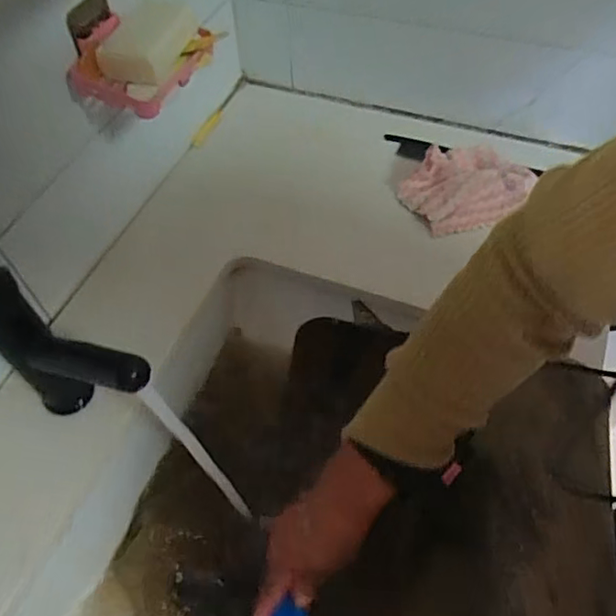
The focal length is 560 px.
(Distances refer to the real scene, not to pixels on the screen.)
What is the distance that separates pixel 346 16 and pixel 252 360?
1.388ft

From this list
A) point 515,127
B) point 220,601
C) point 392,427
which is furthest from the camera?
point 515,127

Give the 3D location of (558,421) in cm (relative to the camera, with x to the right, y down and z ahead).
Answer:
(21.2, 9.6, 47.8)

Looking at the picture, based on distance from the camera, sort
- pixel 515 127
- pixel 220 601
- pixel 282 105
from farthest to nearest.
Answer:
pixel 282 105, pixel 515 127, pixel 220 601

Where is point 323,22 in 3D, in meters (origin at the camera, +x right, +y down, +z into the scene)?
(0.018, -0.354, 0.714)

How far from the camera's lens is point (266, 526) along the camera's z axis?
21.74 inches

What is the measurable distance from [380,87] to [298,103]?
0.367 ft

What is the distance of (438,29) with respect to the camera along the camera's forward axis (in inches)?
25.86

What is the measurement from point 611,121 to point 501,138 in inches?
4.72

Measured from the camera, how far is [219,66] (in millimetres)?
786

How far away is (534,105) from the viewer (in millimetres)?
669

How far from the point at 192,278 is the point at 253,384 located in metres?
0.201

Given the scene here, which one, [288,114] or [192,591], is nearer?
[192,591]

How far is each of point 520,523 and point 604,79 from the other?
1.583 feet

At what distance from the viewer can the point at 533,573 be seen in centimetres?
41.7

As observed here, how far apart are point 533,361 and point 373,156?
41.8 centimetres

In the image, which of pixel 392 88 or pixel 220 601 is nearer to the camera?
pixel 220 601

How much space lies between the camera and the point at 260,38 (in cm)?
76.9

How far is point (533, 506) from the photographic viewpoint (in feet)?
1.451

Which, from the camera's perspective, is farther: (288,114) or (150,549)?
(288,114)

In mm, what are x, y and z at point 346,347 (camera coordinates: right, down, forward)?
(44, 46, 638)

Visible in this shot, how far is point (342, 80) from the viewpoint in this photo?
2.553ft

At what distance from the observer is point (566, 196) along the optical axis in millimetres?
318
